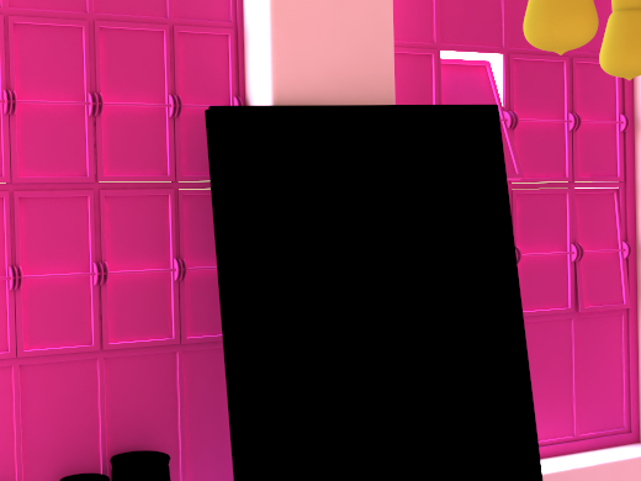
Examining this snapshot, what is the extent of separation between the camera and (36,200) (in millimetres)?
3686

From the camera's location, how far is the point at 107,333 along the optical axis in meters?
3.82

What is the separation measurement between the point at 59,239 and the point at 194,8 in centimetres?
100

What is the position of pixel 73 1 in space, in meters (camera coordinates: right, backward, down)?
(-0.86, -3.76, -0.84)

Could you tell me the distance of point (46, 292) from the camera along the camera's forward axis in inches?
146

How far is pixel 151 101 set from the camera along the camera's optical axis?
3.92m

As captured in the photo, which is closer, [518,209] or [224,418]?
[224,418]

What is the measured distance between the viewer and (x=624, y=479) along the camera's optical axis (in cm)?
492

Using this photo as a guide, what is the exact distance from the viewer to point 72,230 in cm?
376

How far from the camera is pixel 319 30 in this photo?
13.3 ft

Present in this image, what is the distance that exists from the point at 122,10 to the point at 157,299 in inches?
41.1

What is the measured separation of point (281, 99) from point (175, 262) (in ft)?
2.31

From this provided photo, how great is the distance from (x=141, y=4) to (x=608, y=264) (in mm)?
2513

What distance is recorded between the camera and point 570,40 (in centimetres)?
157

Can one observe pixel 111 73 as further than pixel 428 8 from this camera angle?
No

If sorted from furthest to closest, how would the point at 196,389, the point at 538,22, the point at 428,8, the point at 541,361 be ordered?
the point at 541,361 → the point at 428,8 → the point at 196,389 → the point at 538,22

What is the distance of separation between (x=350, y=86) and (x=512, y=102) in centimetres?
100

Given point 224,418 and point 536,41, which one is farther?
point 224,418

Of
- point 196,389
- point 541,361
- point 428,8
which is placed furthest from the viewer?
point 541,361

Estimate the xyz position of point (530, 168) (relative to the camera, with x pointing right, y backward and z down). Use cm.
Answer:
(91, -491, -32)

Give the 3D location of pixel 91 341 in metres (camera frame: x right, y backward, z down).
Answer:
(-0.81, -3.80, 0.36)

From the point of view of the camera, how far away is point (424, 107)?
4.12 meters

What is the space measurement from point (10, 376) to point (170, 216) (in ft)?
2.67
